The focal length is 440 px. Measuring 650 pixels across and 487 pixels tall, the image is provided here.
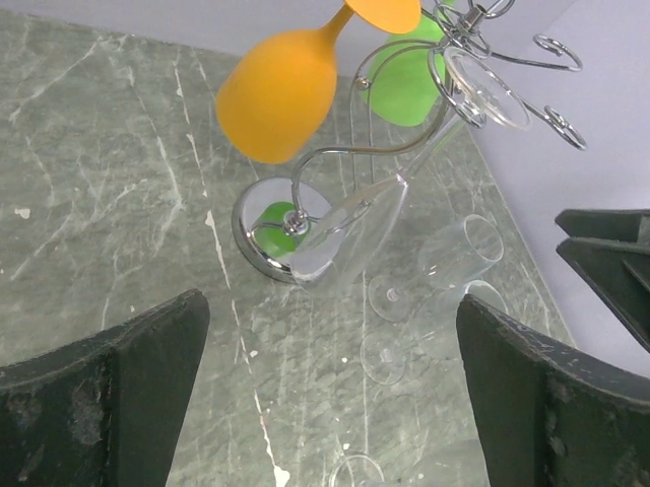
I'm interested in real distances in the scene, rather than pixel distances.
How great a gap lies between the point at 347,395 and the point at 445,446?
0.484 ft

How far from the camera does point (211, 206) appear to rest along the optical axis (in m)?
0.530

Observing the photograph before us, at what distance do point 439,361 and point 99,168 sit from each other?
1.567 feet

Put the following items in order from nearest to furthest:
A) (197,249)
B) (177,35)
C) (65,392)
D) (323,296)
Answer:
(65,392), (197,249), (323,296), (177,35)

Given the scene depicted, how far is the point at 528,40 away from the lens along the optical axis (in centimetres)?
83.2

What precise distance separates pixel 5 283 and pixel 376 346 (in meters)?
0.388

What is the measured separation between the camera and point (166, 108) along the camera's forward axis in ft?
1.855

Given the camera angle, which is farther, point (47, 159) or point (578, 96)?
point (578, 96)

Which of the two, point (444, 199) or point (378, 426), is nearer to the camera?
point (378, 426)

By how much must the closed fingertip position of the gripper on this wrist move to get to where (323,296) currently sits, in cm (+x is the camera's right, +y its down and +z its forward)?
(-0.3, 4.8, 39.6)

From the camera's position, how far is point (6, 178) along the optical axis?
43.6cm

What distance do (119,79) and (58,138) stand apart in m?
0.120

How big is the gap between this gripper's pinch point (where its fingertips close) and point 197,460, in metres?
0.328

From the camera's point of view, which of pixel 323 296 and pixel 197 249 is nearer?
pixel 197 249

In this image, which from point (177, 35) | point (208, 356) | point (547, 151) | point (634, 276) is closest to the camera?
point (634, 276)

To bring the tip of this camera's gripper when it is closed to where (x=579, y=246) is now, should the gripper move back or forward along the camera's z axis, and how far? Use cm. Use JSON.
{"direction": "forward", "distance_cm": 10.8}

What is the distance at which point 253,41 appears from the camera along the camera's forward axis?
0.665 m

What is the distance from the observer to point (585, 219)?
12.05 inches

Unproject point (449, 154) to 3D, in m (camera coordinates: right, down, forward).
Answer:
(0.242, -0.172, 0.840)

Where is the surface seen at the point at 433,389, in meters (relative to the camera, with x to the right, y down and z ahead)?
(0.141, 0.190, 0.561)

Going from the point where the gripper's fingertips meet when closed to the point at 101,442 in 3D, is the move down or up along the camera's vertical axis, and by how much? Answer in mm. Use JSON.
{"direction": "down", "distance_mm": 21}

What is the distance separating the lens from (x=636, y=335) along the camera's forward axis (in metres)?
0.245

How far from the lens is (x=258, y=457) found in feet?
1.392

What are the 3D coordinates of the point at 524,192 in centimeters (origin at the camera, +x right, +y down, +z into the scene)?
(41.3, -10.6, 88.3)

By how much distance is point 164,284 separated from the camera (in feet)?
1.508

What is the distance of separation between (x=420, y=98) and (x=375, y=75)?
0.054 m

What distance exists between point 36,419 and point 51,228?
426 mm
